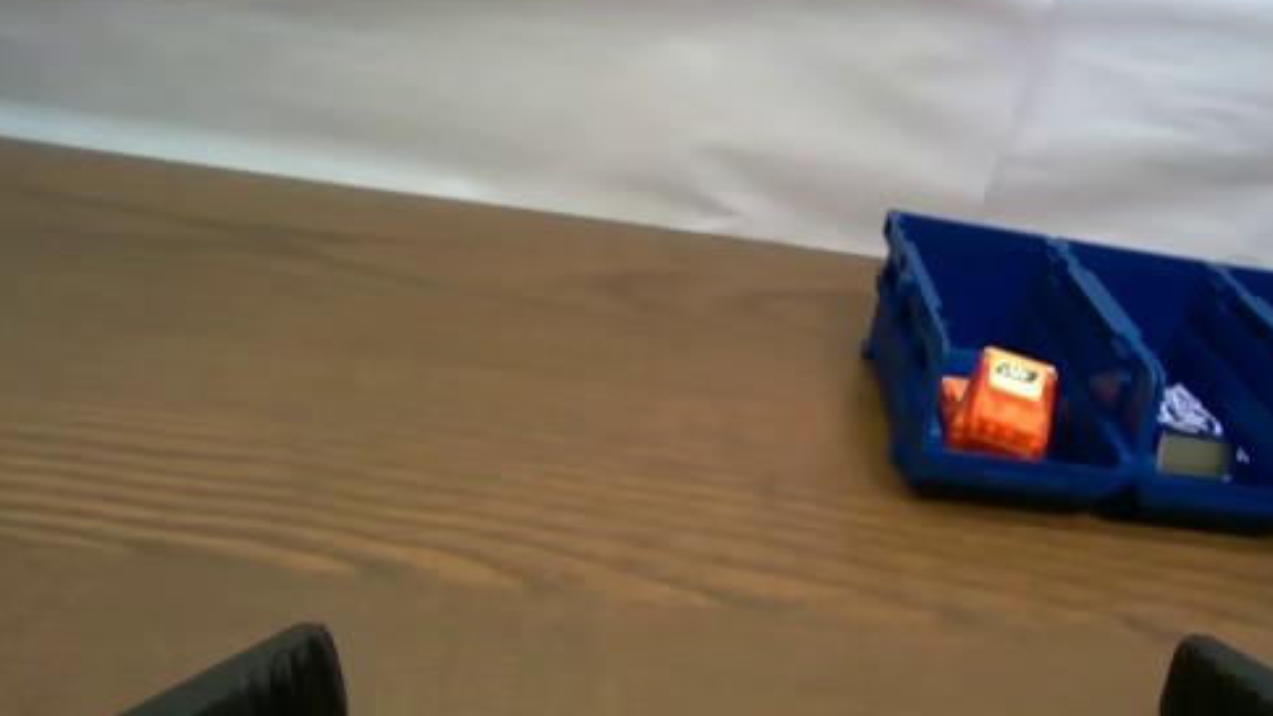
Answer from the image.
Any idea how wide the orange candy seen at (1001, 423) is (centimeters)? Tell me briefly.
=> Maybe 4.0 cm.
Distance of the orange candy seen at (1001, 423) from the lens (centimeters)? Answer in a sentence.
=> The camera is 38.5 cm from the orange candy seen at (1001, 423).
